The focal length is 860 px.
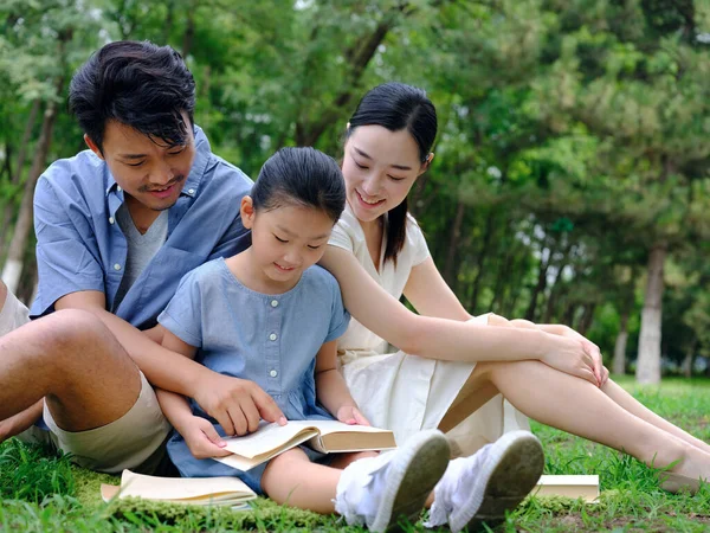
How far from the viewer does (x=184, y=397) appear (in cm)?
259

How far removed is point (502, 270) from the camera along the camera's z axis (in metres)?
20.7

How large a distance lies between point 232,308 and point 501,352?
848 millimetres

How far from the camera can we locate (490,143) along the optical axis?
16.8 meters

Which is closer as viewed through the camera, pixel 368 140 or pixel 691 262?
pixel 368 140

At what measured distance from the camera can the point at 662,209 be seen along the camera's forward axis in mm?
14180

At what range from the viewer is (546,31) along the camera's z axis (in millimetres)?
14312

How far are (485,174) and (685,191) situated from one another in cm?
377

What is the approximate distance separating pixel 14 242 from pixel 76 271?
1062 cm

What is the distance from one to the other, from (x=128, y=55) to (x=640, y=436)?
6.49 ft

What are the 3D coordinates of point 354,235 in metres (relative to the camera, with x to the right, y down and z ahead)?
(0.00, -0.11, 2.94)

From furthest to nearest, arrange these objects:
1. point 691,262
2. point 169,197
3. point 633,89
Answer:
point 691,262
point 633,89
point 169,197

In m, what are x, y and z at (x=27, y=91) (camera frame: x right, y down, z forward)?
(-4.20, -2.24, 11.01)

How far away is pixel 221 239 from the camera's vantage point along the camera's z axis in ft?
9.59

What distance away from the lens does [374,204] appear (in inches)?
117

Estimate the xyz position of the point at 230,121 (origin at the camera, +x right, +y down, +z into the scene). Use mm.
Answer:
(-2264, -2629, 15570)

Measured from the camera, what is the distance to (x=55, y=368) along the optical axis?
2256 mm

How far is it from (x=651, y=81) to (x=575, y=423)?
45.8 feet

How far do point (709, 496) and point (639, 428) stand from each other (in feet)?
0.92

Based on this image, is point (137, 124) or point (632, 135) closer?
point (137, 124)

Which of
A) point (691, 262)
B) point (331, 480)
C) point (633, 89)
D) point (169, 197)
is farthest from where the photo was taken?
point (691, 262)

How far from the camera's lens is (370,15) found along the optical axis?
39.4 ft

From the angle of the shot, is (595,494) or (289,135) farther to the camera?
(289,135)
